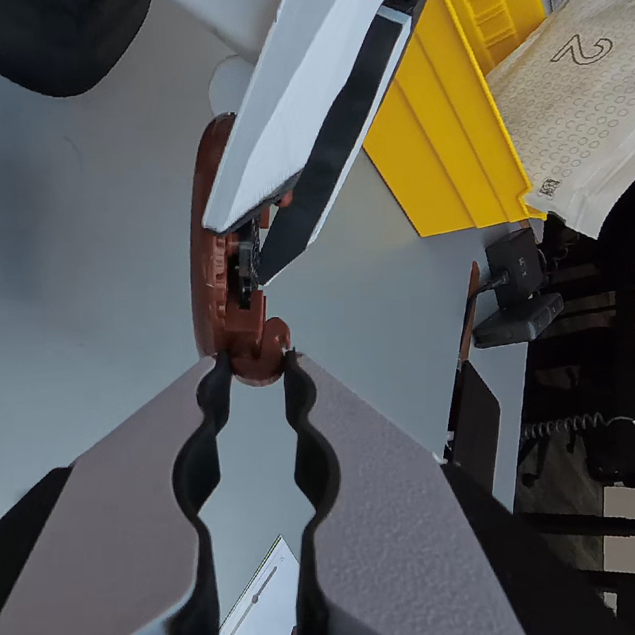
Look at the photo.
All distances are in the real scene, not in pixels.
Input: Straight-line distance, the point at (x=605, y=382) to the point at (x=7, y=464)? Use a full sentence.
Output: Between the point at (x=605, y=382) and the point at (x=7, y=464), the distance is 200.5 centimeters.
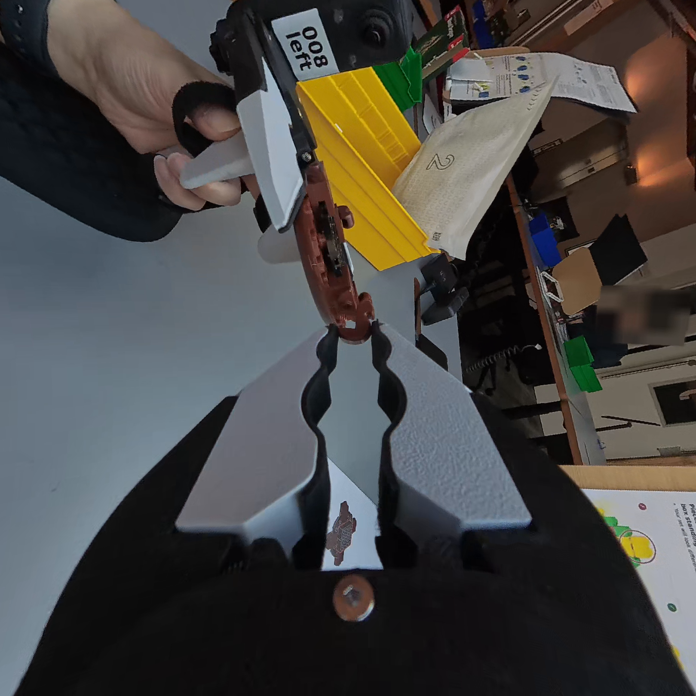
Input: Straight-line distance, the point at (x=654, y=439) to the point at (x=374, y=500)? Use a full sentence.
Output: Between the point at (x=654, y=439) and the point at (x=374, y=500), the distance is 454.9 centimeters.
